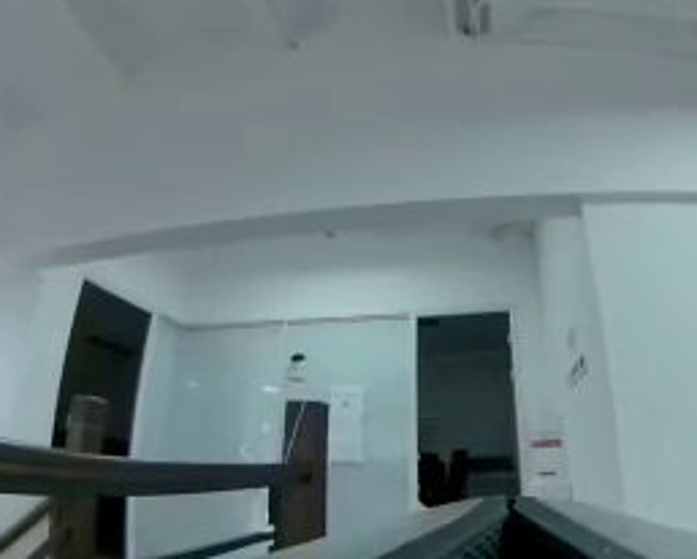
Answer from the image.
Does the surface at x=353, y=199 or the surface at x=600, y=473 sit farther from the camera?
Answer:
Of the surface at x=353, y=199 and the surface at x=600, y=473, the one with the larger depth is the surface at x=353, y=199.
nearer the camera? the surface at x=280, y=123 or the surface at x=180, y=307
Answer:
Of the surface at x=280, y=123 and the surface at x=180, y=307, the camera is closer to the surface at x=280, y=123.
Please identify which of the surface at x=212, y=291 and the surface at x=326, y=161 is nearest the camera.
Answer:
Of the surface at x=326, y=161 and the surface at x=212, y=291, the one nearer the lens is the surface at x=326, y=161.
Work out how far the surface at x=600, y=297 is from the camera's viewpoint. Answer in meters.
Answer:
Along the camera's viewing axis, the surface at x=600, y=297 is 1.72 m out.
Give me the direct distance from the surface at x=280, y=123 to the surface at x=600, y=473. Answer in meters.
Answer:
The real-world distance between the surface at x=280, y=123 and the surface at x=600, y=473 is approximately 2.88 m.
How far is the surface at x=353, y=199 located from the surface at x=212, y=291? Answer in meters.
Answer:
A string stretched from the surface at x=353, y=199 to the surface at x=212, y=291 would measure 3.52 m.
